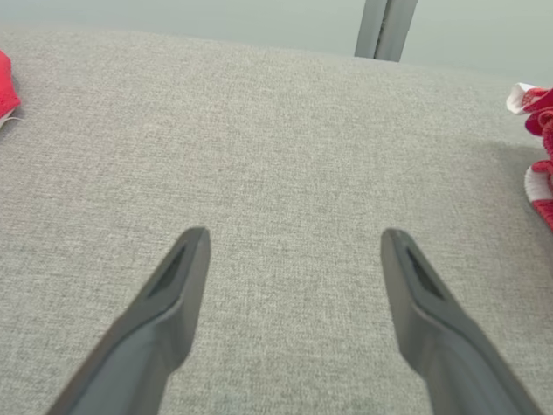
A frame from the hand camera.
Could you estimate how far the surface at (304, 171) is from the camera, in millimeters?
236 mm
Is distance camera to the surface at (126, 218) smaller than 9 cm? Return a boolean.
False
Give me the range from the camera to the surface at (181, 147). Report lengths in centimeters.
24.3 cm
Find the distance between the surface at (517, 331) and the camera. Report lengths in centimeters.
17.5 cm
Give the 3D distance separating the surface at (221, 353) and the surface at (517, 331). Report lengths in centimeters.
12.3 cm
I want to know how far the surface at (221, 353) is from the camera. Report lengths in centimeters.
15.8 cm
